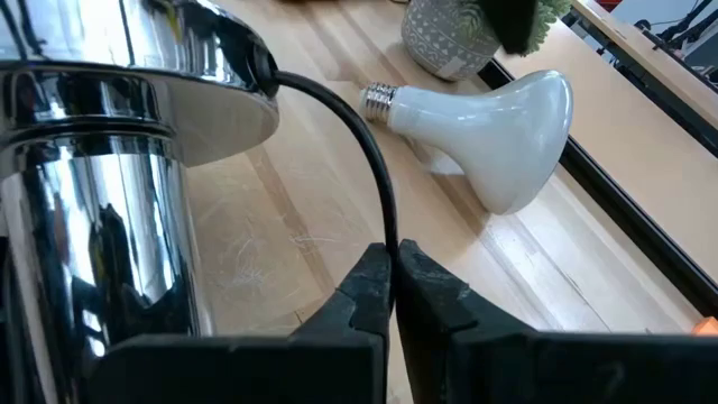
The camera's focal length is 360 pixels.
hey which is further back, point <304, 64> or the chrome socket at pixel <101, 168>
Between point <304, 64> and the chrome socket at pixel <101, 168>, the object deeper in the scene is point <304, 64>.
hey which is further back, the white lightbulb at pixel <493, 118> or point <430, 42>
Between the white lightbulb at pixel <493, 118> and point <430, 42>, the object deeper in the scene is point <430, 42>.
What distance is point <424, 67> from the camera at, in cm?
Point <424, 67> lies at roughly 35.0 cm from the camera.
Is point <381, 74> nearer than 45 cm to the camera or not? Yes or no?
Yes.
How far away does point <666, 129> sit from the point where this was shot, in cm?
The camera sees point <666, 129> at a depth of 78.8 cm.
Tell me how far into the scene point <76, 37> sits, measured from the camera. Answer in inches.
Relative to the camera, point <76, 37> sits at a depth of 2.6 in.
